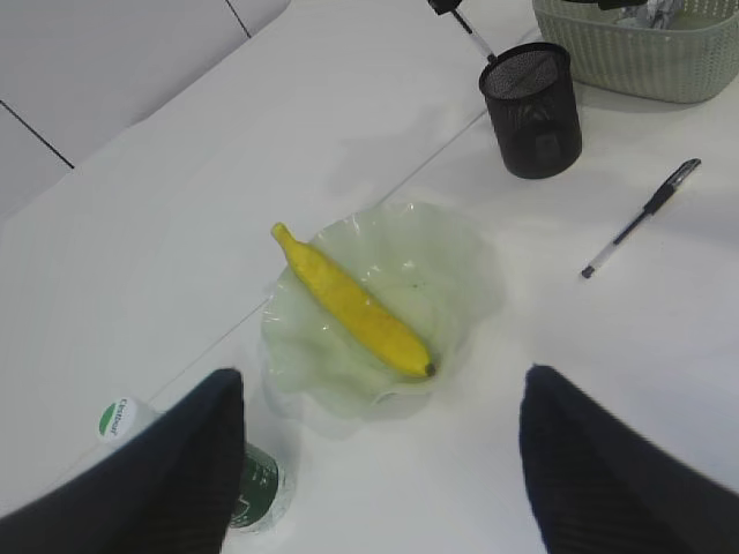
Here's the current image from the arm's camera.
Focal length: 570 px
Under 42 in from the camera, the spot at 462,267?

yes

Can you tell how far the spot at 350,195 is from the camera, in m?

0.687 m

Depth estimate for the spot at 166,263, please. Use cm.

74.7 cm

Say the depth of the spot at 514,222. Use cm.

56.5 cm

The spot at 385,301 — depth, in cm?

56.0 cm

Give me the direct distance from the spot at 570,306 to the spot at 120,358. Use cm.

50.4 cm

